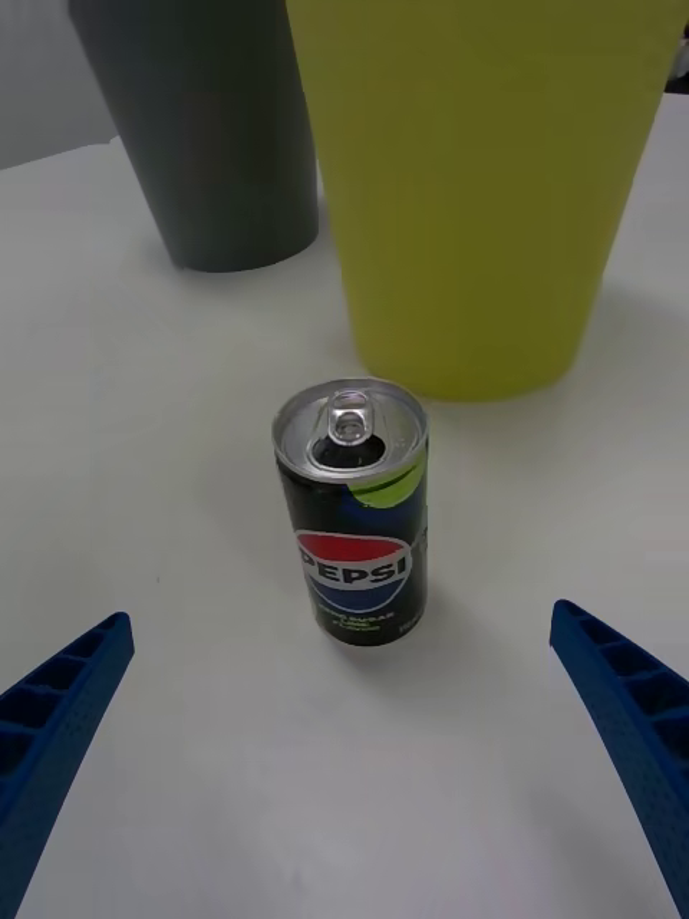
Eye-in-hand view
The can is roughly 1.9 inches across.
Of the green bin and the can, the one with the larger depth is the green bin.
